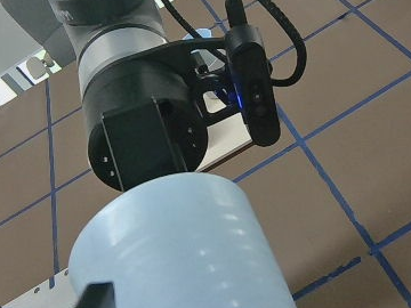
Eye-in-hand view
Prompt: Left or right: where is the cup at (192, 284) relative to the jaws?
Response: Relative to my fingers, the cup at (192, 284) is on my left.

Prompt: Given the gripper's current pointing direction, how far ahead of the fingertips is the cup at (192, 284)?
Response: For the fingertips to be even with the cup at (192, 284), the arm must advance 3.1 centimetres.

